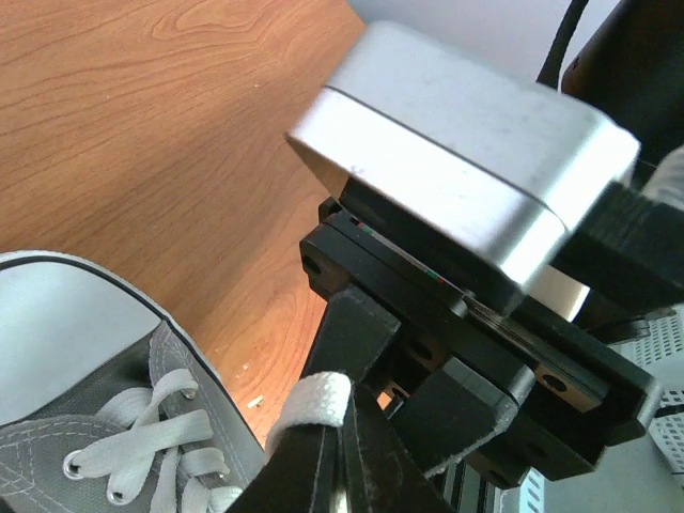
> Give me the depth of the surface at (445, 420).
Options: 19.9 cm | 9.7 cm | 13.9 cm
9.7 cm
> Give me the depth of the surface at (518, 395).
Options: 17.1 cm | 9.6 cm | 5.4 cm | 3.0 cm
9.6 cm
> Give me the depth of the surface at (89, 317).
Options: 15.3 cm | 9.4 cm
15.3 cm
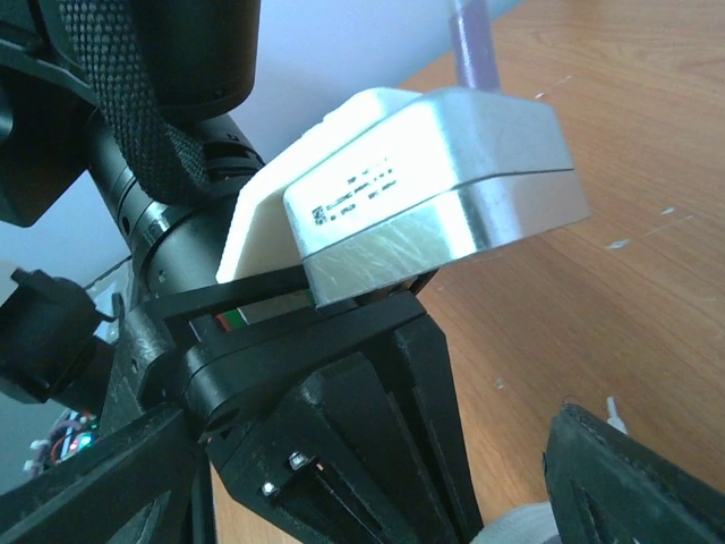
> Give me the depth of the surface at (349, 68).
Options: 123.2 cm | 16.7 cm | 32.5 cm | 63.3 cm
63.3 cm
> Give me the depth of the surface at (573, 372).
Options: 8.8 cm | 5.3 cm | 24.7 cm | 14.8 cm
24.7 cm
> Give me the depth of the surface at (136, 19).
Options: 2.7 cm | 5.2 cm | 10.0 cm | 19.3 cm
10.0 cm
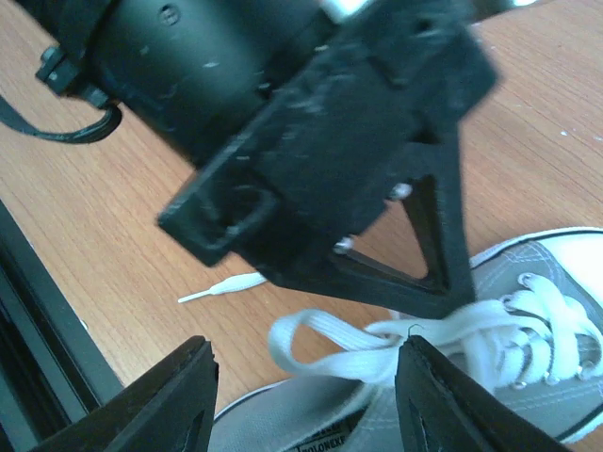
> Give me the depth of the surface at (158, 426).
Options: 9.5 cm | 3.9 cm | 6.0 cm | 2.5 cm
6.0 cm
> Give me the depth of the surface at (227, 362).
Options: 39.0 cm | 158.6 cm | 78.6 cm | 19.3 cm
19.3 cm
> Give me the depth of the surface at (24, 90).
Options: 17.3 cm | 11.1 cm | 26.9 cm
26.9 cm
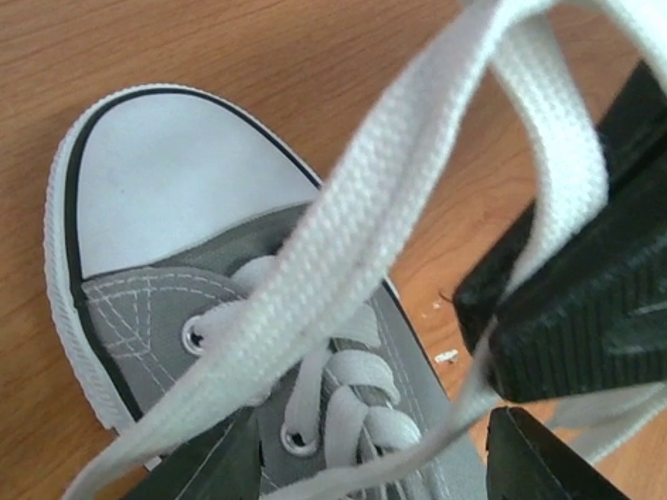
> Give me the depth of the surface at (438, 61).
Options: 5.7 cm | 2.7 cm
5.7 cm
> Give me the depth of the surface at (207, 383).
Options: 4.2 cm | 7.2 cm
7.2 cm
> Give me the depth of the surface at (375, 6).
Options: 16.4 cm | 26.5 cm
26.5 cm
